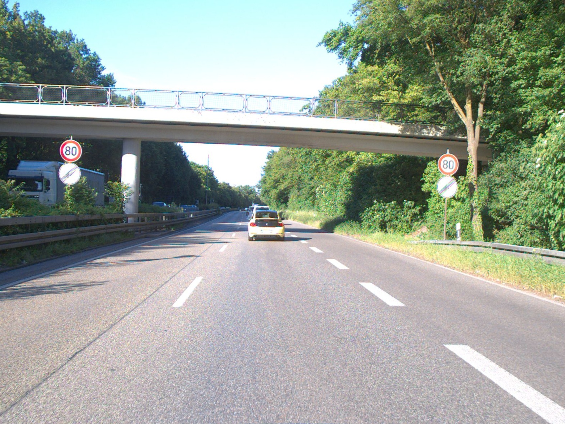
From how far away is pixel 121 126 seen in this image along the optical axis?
3178 cm

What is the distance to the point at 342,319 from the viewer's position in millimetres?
8411

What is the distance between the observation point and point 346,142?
3294 centimetres

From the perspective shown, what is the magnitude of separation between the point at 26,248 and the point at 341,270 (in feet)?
28.5

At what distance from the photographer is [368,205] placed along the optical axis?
129ft

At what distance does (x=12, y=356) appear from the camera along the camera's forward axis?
6076 mm

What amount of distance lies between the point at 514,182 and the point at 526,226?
4727 mm

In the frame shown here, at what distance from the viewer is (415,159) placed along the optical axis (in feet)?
127

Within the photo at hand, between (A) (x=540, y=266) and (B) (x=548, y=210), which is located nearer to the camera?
(A) (x=540, y=266)

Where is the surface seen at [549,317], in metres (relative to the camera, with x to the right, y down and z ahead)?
(4.09, 1.54, 9.01)

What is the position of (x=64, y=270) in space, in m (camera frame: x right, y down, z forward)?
(-5.32, 1.36, 14.23)

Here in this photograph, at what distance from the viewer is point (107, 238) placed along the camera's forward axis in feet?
76.4

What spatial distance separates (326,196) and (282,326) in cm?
5603

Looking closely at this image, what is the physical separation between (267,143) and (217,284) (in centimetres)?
2124

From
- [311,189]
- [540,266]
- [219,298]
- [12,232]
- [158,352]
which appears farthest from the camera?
[311,189]

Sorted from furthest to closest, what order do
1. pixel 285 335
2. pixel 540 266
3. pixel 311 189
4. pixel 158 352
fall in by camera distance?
pixel 311 189, pixel 540 266, pixel 285 335, pixel 158 352

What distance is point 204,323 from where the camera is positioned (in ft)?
26.4

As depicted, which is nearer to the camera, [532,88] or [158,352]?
[158,352]

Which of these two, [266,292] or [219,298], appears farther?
[266,292]

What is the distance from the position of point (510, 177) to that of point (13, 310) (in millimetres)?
19318

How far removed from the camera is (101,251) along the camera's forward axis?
2005 cm

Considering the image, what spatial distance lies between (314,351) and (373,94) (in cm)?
4498

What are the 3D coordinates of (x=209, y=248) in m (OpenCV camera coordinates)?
(-2.87, 1.36, 22.78)
